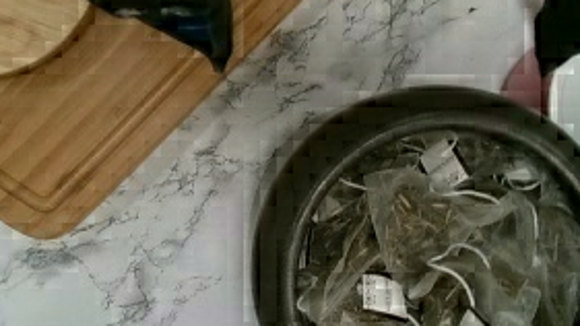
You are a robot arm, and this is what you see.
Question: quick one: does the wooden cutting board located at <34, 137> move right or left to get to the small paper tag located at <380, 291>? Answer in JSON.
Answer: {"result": "right"}

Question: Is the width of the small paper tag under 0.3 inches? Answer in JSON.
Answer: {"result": false}

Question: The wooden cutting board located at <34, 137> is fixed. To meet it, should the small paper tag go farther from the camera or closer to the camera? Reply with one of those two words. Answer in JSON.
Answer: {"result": "farther"}

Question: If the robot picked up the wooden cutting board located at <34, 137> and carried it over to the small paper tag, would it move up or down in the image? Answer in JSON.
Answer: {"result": "down"}

